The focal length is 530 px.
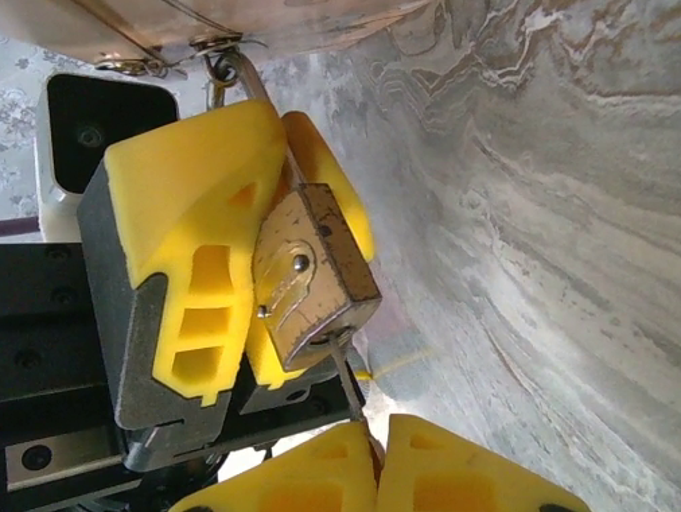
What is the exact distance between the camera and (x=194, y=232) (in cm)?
9.6

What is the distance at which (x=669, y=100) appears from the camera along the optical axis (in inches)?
2.62

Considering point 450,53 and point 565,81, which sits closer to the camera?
point 565,81

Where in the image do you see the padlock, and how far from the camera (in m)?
(315, 278), 0.094 m

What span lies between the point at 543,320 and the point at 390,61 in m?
0.105

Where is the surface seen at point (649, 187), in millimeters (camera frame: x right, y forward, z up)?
(45, 74, 10)

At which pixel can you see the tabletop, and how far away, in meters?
(638, 262), 0.080 meters

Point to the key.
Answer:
(346,386)

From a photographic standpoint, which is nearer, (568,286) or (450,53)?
(568,286)

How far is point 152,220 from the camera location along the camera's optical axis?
0.315ft

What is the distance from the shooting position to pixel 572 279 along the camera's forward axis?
9.9cm

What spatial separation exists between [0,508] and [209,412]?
50 millimetres

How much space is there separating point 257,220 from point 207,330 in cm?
2.6

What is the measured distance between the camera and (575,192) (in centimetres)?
9.2

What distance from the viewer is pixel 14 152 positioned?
61.9 centimetres

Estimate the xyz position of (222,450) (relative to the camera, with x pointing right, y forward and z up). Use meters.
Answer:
(-0.031, 0.140, -0.051)

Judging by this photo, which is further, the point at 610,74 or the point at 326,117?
the point at 326,117

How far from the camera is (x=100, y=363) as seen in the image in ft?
0.462

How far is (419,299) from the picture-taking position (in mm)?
212

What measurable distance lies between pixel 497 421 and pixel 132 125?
5.99 inches
